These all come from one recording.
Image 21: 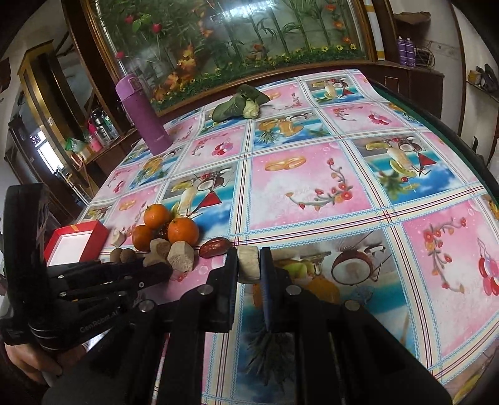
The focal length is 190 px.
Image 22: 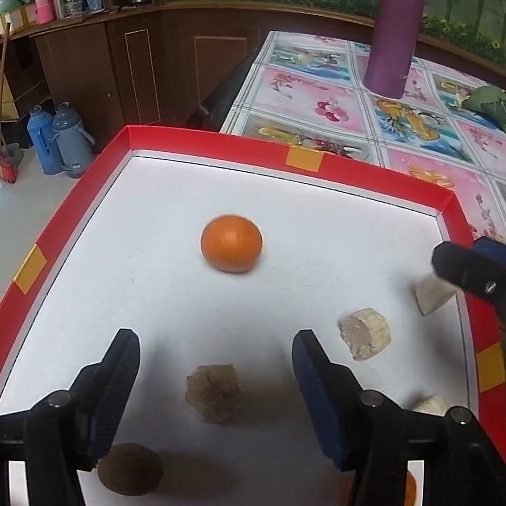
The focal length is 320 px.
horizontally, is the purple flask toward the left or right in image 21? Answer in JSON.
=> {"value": "left"}
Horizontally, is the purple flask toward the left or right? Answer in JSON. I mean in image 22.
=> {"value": "right"}
